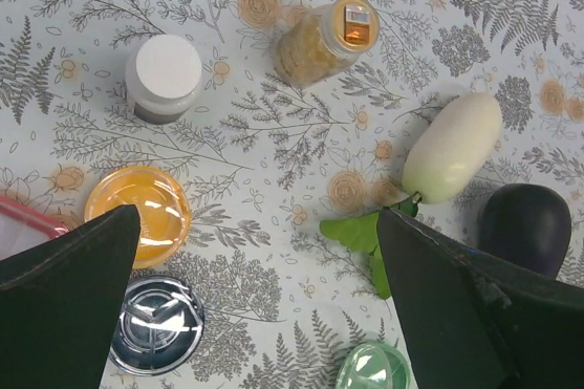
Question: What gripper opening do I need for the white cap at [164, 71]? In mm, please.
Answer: Something like 47 mm.

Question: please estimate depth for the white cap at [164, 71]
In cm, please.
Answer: About 24.0 cm from the camera.

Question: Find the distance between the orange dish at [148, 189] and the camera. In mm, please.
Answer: Looks like 306 mm.

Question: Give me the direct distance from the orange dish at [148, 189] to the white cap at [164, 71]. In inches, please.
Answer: 4.0 in

